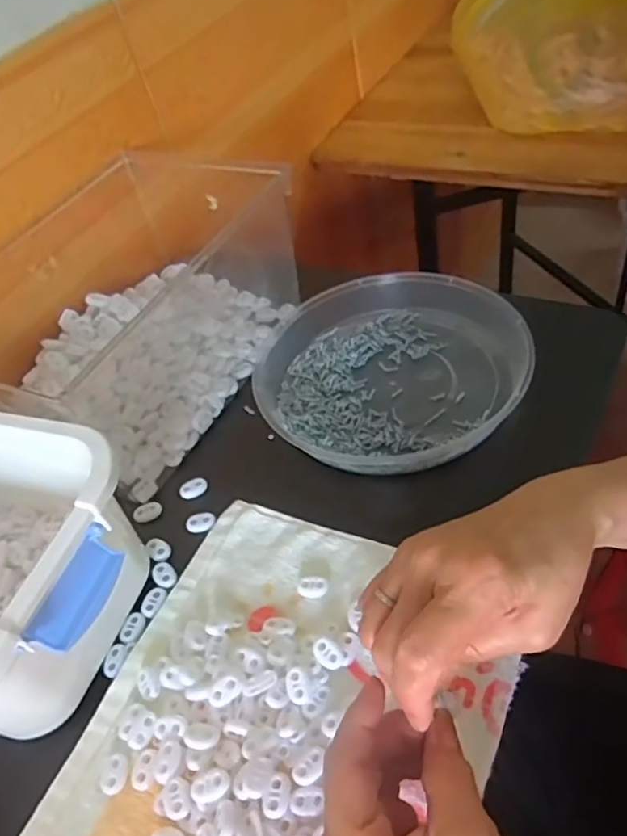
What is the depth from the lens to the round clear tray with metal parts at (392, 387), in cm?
53.9
